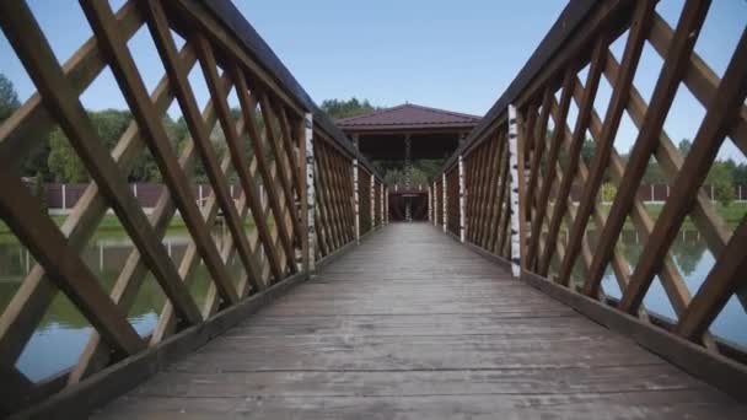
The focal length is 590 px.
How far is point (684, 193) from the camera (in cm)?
274.0
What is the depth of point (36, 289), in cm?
247.8
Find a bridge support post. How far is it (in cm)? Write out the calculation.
Pixel: (514, 190)
Endpoints: (512, 106), (516, 276)
Apparent size = sqrt((516 - 512)^2 + (276 - 106)^2) = 170 px
Actual size: about 120.8 cm
Distance from the camera = focal length * actual size / apparent size = 590 * 120.8 / 170 = 419.2 cm
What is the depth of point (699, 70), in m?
2.696
